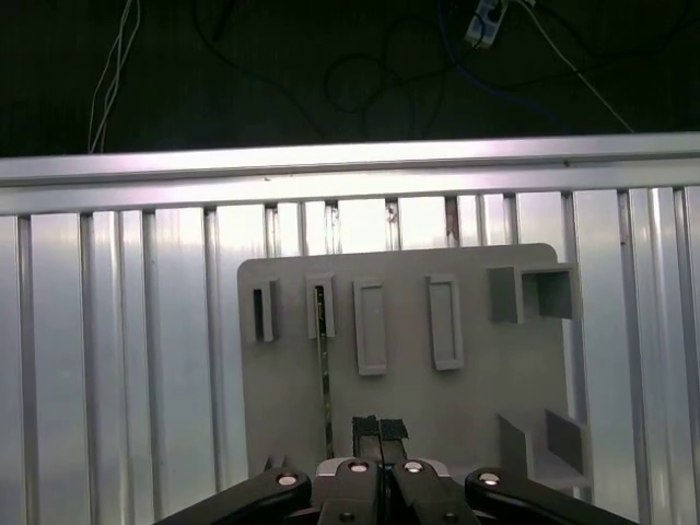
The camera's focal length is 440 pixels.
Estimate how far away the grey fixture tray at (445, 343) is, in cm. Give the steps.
True span ≈ 20.5 cm
Opposite edges: (244, 381), (562, 365)
Span in pixels = √((562 − 244)² + (381 − 365)²) = 318 px
Distance = focal length × true span ÷ span in pixels = 440 × 20.5 ÷ 318 = 28.4 cm
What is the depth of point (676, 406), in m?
0.29
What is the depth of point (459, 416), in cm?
27.6
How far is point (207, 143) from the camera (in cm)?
111.0
